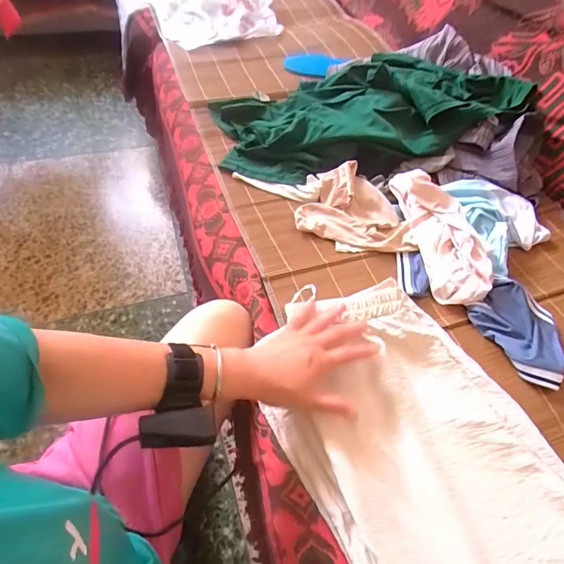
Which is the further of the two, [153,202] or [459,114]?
[153,202]

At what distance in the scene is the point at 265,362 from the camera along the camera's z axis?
44.9 centimetres

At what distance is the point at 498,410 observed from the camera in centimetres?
48.1

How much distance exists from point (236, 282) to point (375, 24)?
98.9cm

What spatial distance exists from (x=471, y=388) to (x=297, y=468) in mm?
241

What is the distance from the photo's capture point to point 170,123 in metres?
0.898

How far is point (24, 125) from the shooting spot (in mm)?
1406

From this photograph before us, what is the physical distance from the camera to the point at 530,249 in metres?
0.668

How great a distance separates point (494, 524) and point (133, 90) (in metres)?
1.357

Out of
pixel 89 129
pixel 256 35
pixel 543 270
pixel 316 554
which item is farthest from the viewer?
pixel 89 129

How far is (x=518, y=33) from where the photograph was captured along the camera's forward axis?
0.778 m

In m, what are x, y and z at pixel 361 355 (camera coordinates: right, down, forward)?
(0.097, 0.090, 0.477)

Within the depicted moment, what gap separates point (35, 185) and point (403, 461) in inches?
53.48

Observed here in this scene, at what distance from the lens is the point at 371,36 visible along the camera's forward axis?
111.6 centimetres

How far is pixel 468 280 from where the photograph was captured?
584 millimetres

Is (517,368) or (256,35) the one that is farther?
(256,35)

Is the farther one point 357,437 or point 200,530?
point 200,530

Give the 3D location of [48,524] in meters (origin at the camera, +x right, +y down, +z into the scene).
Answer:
(-0.129, 0.134, 0.217)

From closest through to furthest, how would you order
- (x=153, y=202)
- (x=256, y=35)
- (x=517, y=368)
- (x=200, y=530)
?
(x=517, y=368) < (x=200, y=530) < (x=256, y=35) < (x=153, y=202)

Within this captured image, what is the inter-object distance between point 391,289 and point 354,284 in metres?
0.073

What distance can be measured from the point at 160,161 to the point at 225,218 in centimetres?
84.9

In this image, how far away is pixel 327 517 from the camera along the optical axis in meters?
0.410

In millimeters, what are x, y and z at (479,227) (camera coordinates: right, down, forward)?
(340, -94, 675)
